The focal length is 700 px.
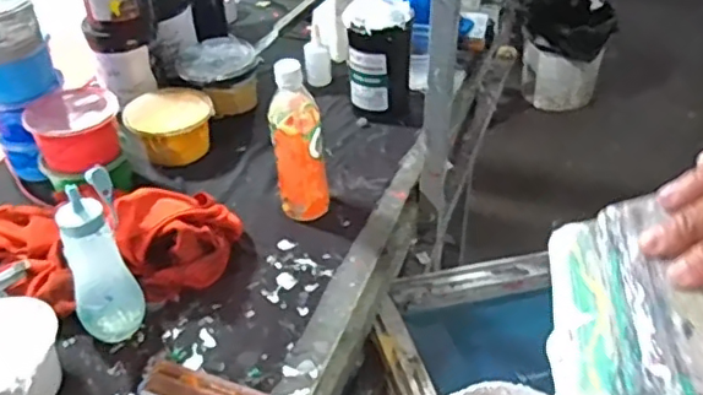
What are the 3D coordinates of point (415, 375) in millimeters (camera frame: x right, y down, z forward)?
(77, 215, 844)

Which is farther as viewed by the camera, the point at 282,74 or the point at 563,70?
the point at 563,70

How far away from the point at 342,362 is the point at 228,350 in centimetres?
13.1

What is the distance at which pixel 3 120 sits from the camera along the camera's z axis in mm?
967

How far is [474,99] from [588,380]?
1098 mm

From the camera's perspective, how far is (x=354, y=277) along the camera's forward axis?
84.7cm

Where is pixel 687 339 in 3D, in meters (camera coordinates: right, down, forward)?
(0.140, 0.059, 0.293)

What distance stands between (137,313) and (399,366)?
31.5 centimetres

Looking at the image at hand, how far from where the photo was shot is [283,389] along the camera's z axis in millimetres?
723

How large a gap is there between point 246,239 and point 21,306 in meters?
0.283

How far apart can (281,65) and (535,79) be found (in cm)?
218.0

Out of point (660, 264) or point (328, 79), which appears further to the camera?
point (328, 79)

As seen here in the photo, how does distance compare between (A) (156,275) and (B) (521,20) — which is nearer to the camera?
(A) (156,275)

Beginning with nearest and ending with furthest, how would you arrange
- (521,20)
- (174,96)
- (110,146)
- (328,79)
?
(110,146) → (174,96) → (328,79) → (521,20)

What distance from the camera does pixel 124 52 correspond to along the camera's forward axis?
1.068m

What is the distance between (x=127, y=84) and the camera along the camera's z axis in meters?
1.089

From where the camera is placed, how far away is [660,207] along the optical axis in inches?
14.09

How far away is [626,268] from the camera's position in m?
0.338

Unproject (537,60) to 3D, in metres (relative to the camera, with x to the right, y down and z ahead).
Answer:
(0.731, -0.538, 2.759)

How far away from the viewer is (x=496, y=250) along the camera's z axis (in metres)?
2.135

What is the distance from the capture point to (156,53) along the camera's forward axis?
112.1 cm

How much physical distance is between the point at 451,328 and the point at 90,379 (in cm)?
46.3

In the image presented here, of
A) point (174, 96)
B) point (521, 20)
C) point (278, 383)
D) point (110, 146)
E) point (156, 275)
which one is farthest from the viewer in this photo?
point (521, 20)
